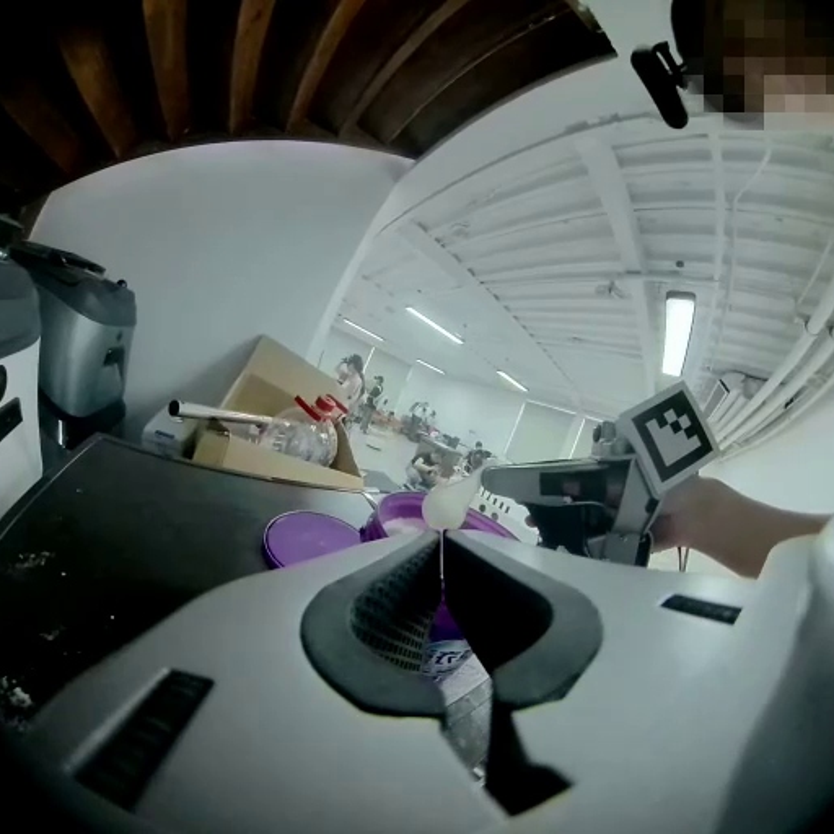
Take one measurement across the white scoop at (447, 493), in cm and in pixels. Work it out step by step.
Real size ≈ 4.1 cm
Edges: (434, 487), (469, 504)
Size in pixels = sqrt((469 - 434)^2 + (504 - 487)^2) = 39 px
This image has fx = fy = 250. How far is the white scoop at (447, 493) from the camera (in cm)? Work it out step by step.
Depth = focal length * real size / size in pixels = 250 * 4.1 / 39 = 26.3 cm
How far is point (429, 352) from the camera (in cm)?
500.5
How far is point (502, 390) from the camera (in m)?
4.95
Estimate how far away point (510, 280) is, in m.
2.36
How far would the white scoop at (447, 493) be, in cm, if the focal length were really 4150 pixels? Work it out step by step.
Depth = focal length * real size / size in pixels = 4150 * 4.1 / 39 = 436.3 cm
